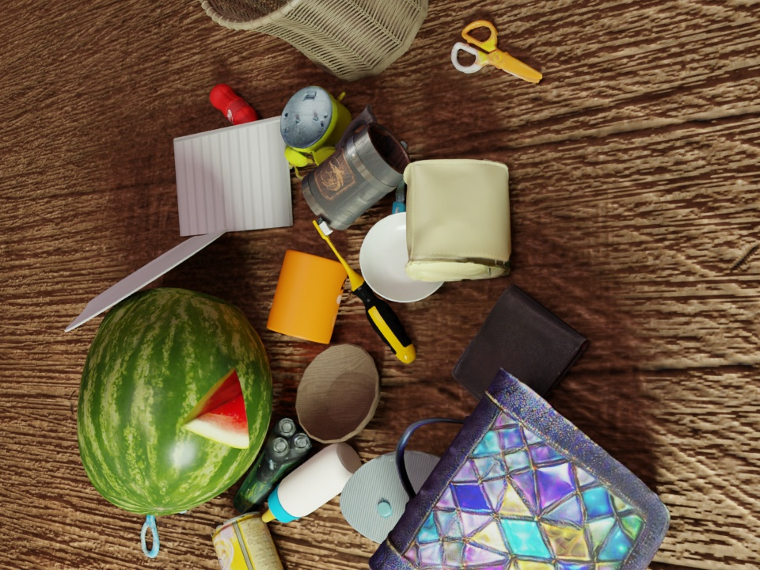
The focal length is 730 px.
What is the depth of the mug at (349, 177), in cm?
85.4
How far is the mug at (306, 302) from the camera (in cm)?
88.1
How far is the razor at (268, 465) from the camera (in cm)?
86.7
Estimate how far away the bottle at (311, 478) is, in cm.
83.7
